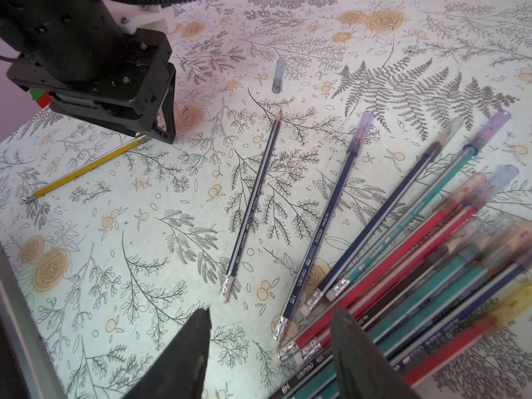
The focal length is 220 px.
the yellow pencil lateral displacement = left by 251 mm
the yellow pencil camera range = 268 mm
